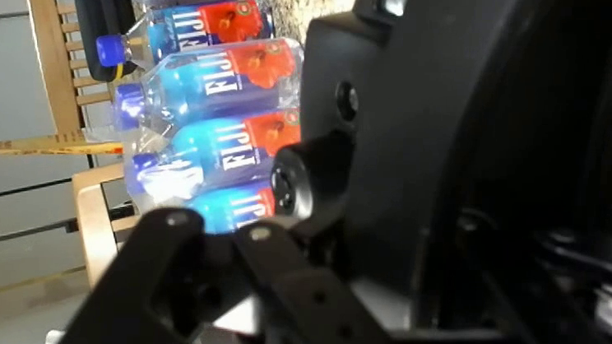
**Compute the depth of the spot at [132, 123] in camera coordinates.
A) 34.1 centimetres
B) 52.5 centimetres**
B)

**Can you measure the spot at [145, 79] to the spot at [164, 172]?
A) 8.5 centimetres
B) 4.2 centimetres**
A)

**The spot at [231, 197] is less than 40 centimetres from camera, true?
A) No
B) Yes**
A)

